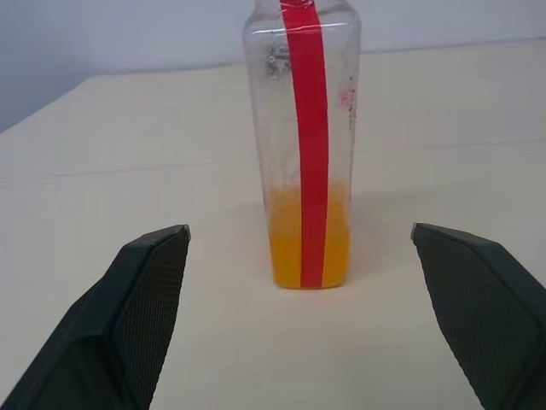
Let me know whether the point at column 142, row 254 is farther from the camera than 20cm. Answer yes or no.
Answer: No
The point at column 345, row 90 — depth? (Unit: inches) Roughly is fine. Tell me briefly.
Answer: The camera is separated from the point at column 345, row 90 by 5in.
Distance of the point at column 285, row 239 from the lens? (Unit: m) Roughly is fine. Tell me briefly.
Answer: The point at column 285, row 239 is at a depth of 0.18m.
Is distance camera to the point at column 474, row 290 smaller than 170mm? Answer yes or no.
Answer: Yes
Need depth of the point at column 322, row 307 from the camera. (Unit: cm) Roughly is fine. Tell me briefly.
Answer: The camera is separated from the point at column 322, row 307 by 19cm.
